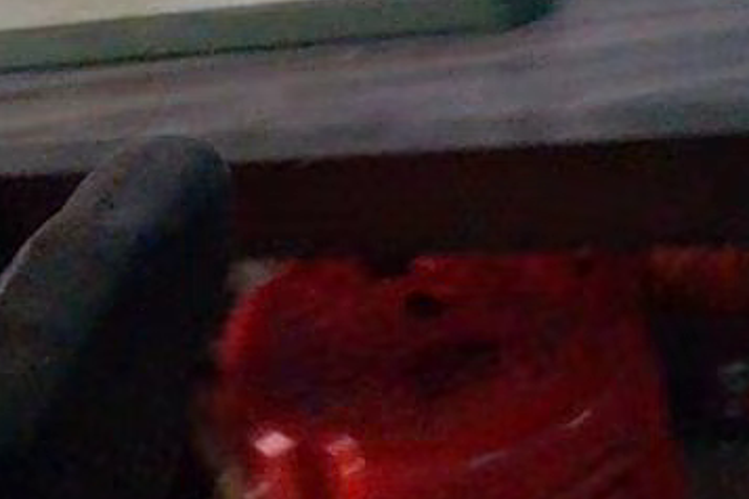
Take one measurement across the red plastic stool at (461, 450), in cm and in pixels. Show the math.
Physical size ≈ 31.1 cm
Endpoints: (242, 455), (672, 447)
Size in pixels = √((672 - 242)² + (455 - 447)²) = 430 px
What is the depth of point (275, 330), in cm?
64.8
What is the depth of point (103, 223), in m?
0.076
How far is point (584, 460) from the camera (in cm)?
56.3
